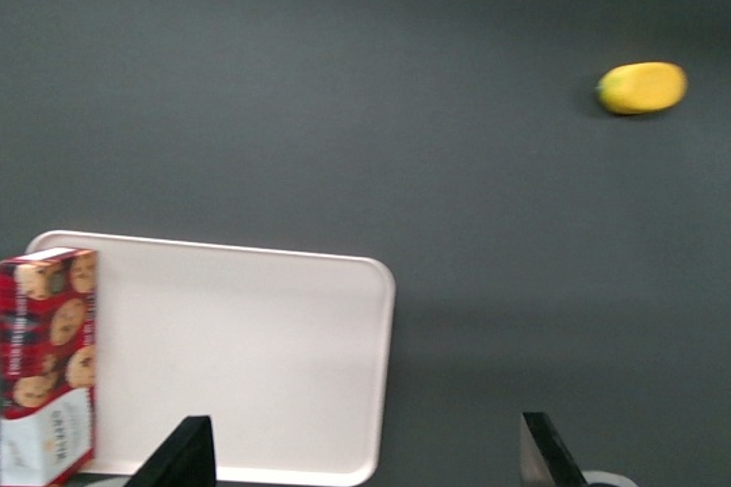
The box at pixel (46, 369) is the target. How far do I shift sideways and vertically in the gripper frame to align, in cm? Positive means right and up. (-31.1, -11.0)
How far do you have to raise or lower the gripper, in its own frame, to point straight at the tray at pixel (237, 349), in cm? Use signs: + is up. -11.9
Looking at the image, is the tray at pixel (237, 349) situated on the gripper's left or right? left
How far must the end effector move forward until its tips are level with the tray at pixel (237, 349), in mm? 377
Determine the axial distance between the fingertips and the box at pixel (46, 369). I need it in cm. 30.1
